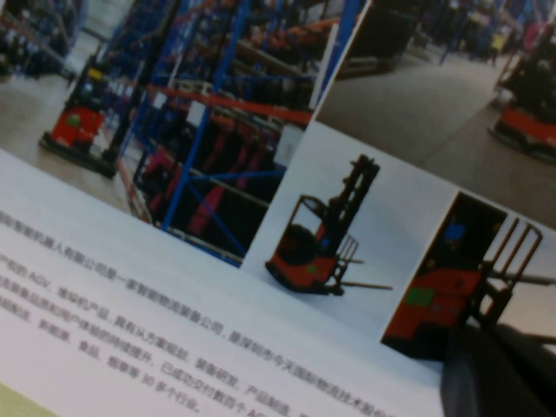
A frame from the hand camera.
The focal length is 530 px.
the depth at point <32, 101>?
The depth is 14.1 cm.
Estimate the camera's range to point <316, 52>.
Point <316, 52> sits about 12.7 cm away.
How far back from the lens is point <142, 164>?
13.6 cm.
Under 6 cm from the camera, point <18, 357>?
No
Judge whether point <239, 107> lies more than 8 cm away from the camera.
Yes
